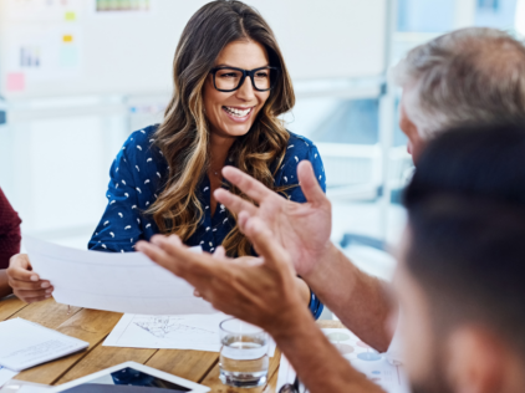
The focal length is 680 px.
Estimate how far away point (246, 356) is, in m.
1.118
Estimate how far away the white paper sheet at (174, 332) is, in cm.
133.6
